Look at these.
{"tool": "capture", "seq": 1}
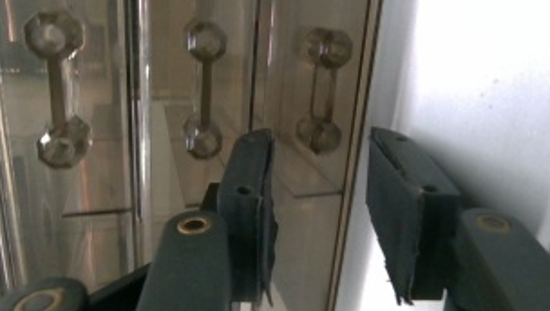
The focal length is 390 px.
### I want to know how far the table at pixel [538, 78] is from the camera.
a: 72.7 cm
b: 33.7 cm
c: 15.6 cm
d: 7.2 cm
d

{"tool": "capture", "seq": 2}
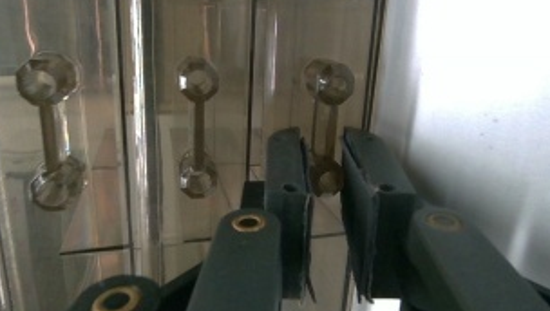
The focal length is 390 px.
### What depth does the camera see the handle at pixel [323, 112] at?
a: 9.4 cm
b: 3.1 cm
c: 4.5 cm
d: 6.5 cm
a

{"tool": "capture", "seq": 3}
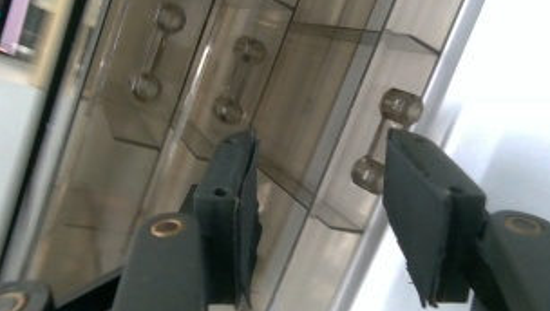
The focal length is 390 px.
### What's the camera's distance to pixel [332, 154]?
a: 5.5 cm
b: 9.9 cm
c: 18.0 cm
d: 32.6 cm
c

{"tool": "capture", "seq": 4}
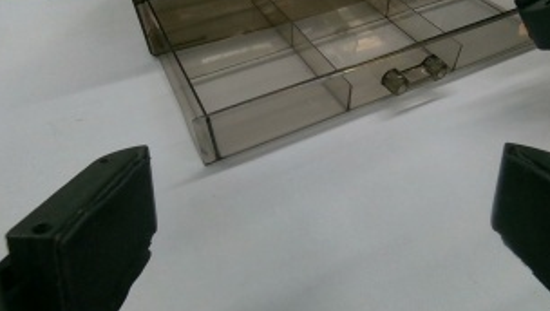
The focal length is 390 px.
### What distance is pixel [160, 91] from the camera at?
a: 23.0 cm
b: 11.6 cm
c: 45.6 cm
a

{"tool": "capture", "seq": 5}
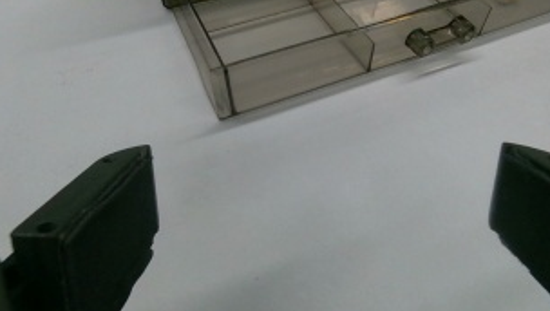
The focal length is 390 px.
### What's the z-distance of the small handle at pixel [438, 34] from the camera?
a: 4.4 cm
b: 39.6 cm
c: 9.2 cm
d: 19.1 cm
d

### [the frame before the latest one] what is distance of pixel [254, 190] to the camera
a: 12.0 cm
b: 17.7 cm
b

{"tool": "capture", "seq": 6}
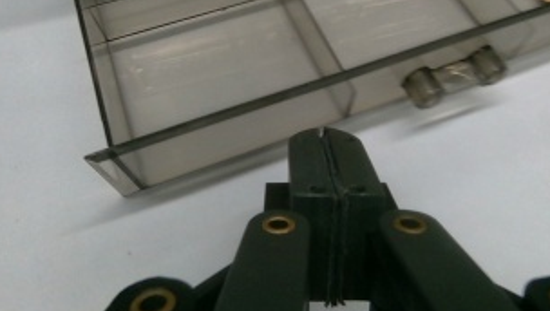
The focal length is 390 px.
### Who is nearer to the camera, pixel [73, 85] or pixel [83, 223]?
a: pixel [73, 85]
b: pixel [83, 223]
b

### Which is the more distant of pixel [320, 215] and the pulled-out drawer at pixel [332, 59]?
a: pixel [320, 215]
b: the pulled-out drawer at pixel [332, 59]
b

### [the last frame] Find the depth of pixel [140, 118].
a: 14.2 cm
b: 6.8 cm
a

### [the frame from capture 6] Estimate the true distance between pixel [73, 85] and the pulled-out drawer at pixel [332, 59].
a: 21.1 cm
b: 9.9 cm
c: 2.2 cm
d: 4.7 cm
b

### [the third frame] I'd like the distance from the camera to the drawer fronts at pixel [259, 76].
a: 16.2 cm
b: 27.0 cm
a

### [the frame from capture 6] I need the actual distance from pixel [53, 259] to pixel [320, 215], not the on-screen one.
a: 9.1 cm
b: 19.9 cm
a

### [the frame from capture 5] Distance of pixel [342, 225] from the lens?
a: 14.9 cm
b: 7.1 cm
a

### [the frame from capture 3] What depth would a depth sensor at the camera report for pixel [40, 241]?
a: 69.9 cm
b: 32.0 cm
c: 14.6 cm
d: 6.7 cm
c

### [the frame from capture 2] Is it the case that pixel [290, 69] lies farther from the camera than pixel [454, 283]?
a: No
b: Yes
b

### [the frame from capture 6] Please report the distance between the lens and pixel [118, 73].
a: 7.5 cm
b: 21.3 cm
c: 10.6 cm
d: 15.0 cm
d

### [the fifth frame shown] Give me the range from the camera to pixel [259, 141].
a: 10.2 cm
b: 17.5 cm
b

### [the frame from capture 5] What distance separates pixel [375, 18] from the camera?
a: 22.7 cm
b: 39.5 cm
a

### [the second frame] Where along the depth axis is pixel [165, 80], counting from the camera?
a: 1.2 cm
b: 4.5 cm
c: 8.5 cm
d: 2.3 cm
c

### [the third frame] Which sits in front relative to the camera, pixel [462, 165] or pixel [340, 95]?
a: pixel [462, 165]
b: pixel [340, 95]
a

